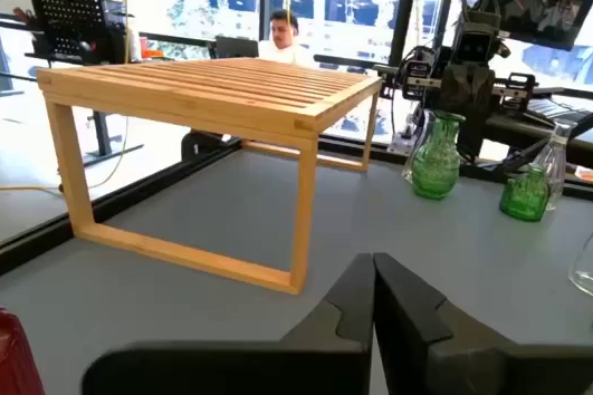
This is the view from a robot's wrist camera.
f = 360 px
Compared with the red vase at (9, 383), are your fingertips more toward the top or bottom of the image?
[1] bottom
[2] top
2
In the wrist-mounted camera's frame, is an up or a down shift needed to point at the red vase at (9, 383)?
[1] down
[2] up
1
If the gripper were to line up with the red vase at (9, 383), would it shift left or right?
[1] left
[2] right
1
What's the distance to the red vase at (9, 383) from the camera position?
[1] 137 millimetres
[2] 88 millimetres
1
